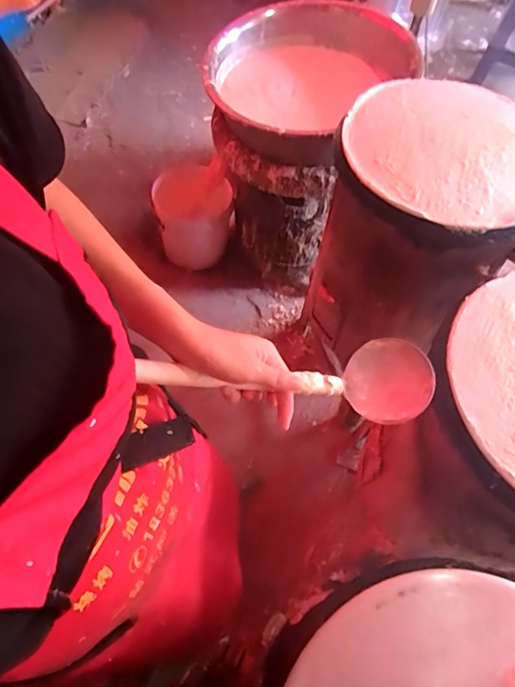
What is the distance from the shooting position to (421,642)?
0.444 metres

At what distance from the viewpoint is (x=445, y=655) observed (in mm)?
438

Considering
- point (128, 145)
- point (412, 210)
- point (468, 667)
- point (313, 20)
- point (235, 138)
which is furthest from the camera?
point (128, 145)

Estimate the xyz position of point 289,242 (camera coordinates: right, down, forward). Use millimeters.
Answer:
(95, -303, 1424)

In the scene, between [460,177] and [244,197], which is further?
[244,197]

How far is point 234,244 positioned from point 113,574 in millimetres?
1489

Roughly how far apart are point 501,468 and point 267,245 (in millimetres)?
1062

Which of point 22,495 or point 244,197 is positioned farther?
point 244,197

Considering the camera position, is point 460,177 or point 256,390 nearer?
point 256,390

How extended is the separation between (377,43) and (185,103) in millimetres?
1126

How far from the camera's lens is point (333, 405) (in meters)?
1.437

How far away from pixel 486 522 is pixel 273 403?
14.49 inches

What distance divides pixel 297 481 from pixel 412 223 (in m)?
0.868

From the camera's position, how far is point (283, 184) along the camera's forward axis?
1.172 metres

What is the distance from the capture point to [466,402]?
578mm

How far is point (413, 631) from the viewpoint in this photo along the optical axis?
1.479 feet

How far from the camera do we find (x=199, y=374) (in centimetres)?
43.1

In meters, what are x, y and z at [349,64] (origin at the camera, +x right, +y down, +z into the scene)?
(0.248, -0.755, 1.280)

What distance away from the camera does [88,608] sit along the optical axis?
374 mm

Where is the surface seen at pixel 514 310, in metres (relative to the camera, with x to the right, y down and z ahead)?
(0.354, -0.046, 0.651)

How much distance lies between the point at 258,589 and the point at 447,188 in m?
1.051

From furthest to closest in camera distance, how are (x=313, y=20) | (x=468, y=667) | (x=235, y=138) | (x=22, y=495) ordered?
1. (x=313, y=20)
2. (x=235, y=138)
3. (x=468, y=667)
4. (x=22, y=495)

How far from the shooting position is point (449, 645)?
443 mm
